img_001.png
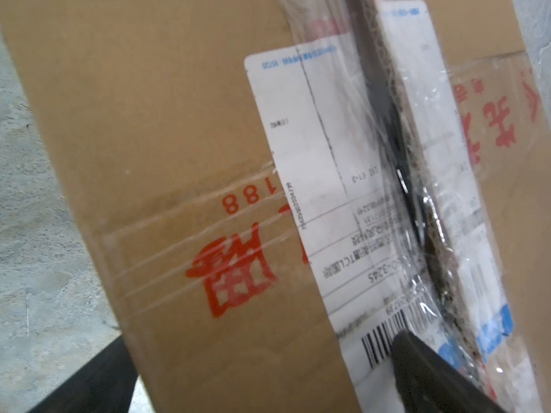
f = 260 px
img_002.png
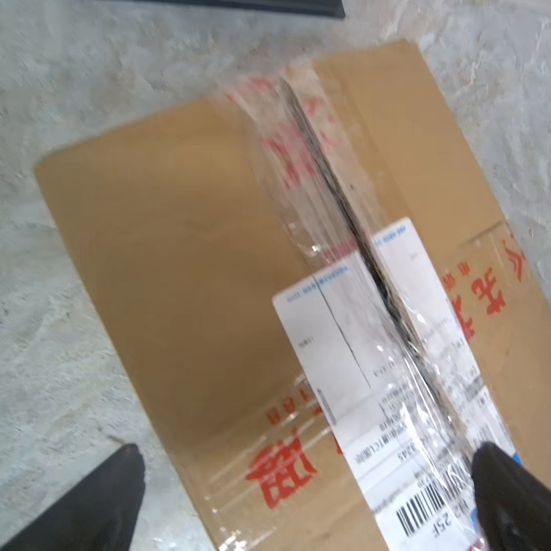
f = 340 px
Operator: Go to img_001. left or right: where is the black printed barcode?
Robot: Right
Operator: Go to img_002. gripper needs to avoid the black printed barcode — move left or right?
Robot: Left
